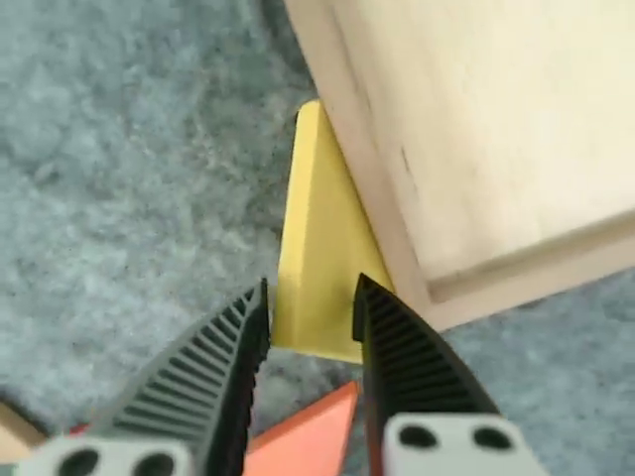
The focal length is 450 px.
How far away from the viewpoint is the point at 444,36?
0.127 metres

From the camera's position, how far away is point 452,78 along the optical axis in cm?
13.1

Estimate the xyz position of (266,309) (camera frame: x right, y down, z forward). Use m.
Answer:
(-0.013, 0.018, 0.117)

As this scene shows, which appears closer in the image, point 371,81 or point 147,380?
point 147,380

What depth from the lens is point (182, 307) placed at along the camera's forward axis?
0.504ft

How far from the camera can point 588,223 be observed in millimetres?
146

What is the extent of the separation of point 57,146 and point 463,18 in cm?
12.6

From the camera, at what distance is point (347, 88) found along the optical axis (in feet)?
0.428

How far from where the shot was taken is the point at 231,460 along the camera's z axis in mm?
83

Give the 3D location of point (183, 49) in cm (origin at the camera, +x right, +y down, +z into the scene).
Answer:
(-3.8, -5.5, 12.9)

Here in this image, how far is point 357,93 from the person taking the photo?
0.131m

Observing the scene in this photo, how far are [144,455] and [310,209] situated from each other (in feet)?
0.241

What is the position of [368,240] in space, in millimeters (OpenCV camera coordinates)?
(17, 0, 147)

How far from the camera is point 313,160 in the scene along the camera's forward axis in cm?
12.7

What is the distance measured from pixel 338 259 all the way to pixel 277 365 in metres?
0.052

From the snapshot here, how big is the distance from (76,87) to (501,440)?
5.53 inches

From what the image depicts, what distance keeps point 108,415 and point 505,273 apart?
0.395ft

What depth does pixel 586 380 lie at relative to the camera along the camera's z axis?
0.538 ft

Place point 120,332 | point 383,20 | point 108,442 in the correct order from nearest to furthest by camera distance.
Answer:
1. point 108,442
2. point 383,20
3. point 120,332

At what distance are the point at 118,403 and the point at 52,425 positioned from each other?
0.373 ft

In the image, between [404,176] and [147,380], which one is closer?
[147,380]

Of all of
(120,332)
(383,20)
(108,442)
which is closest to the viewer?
(108,442)

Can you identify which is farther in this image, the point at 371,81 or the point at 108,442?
the point at 371,81
